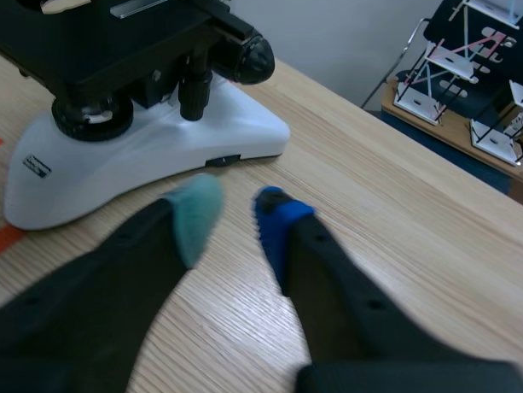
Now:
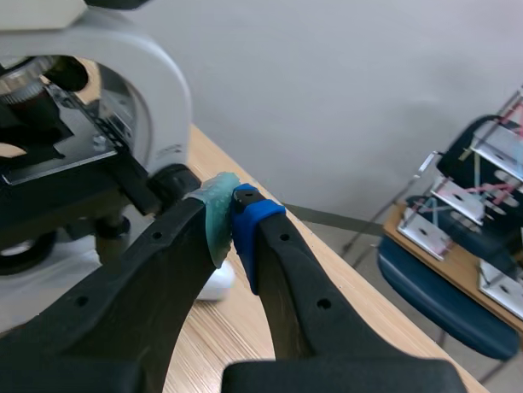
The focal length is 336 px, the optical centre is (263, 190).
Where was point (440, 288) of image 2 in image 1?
[439, 149]
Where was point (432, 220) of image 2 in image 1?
[426, 89]
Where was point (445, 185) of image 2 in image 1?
[437, 50]
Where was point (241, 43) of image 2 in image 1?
out of view
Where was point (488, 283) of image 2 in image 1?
[479, 138]
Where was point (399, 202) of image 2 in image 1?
[390, 78]
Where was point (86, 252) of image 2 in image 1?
[163, 117]
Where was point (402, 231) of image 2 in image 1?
[398, 104]
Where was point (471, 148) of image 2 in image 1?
[463, 2]
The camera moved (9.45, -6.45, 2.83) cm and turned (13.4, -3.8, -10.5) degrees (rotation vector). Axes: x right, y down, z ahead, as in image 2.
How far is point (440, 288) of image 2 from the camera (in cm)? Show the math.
In image 1: (439, 149)
Lens distortion: small
With the camera's turn undone = (439, 149) rotated by (-13.4, 3.8, 10.5) degrees = (468, 264)
Parallax in x = 468 - 440 = 28 px
Pixels from centre = 468 - 263 = 205 px
Depth = (focal length * move right - pixels from centre * move ahead) / parallax = (336 * 9.45 - 205 * 2.83) / 28 = (3175.2 - 580.15) / 28 = 2595.05 / 28 = 92.7 cm
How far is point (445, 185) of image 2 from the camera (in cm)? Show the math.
In image 1: (437, 50)
Lens distortion: small
With the camera's turn undone = (437, 50) rotated by (-13.4, 3.8, 10.5) degrees = (471, 166)
Parallax in x = 471 - 445 = 26 px
Pixels from centre = 471 - 263 = 208 px
Depth = (focal length * move right - pixels from centre * move ahead) / parallax = (336 * 9.45 - 208 * 2.83) / 26 = (3175.2 - 588.64) / 26 = 2586.56 / 26 = 99.5 cm
